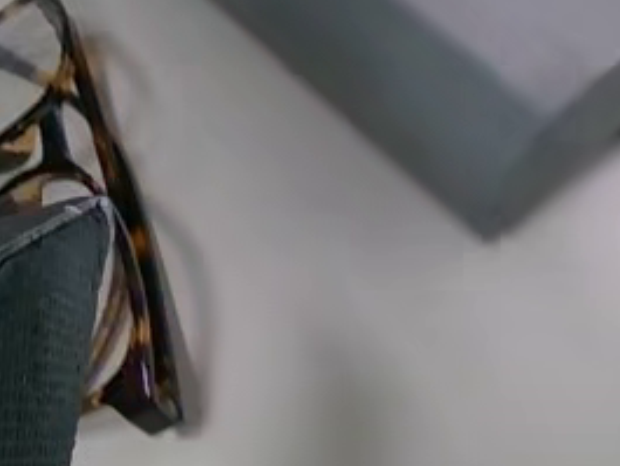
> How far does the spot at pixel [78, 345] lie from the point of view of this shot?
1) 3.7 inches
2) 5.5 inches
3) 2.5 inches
1
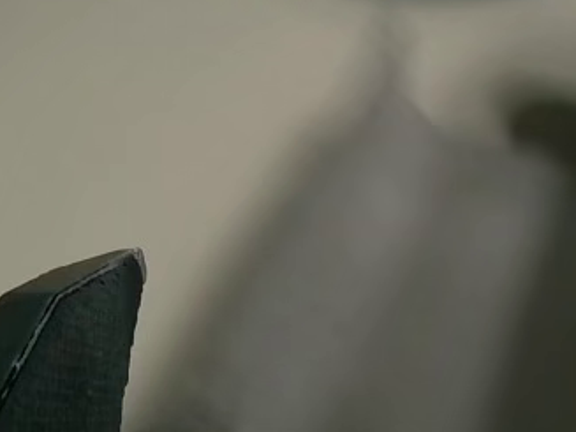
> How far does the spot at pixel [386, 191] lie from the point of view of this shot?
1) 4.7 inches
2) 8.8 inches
2
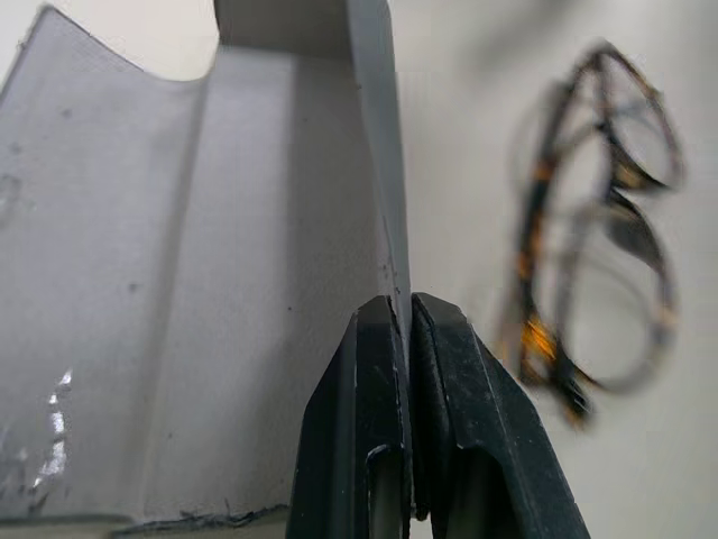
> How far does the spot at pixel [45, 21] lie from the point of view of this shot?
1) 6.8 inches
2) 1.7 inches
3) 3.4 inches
1
